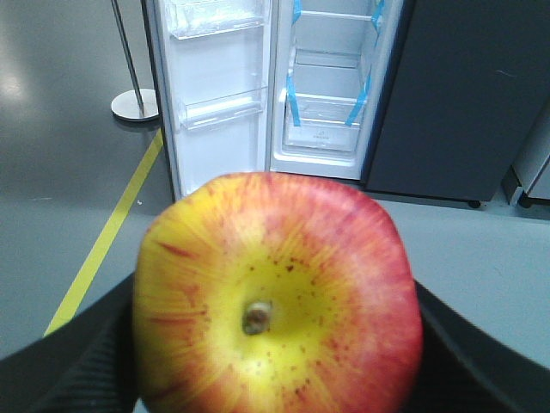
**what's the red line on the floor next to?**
the line on the floor is yellow, not red; it's by the fridge door

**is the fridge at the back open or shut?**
it's open

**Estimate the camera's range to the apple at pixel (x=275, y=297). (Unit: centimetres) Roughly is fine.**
9 cm

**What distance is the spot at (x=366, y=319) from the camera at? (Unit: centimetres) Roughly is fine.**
9 cm

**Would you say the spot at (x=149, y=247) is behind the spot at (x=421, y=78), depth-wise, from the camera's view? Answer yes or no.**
No

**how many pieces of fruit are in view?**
there is one piece of fruit.

